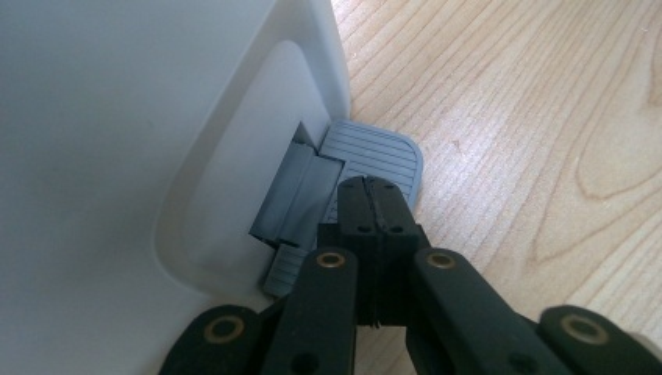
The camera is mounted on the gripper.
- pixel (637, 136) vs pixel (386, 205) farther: pixel (637, 136)
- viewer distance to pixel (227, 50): 6.2 centimetres
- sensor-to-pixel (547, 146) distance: 12.0 centimetres
